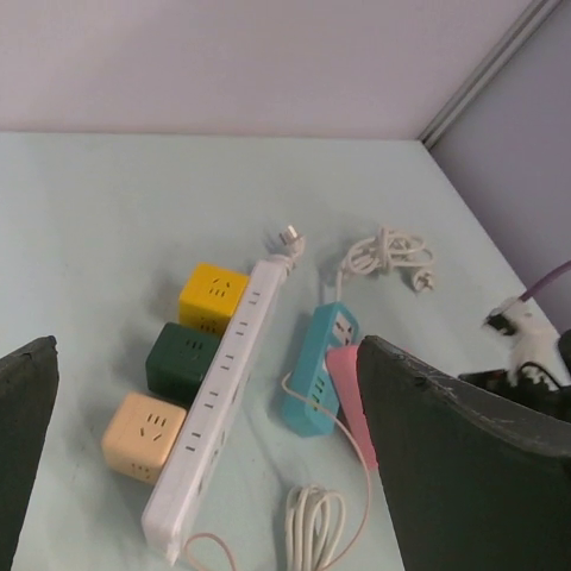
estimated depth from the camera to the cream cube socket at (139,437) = 425 mm
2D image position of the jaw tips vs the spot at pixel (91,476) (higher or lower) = higher
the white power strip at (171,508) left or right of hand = left
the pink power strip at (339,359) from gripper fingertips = 423 mm
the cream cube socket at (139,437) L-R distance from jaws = 58 mm left
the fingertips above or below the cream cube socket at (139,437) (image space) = above
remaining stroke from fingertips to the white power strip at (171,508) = 38 mm
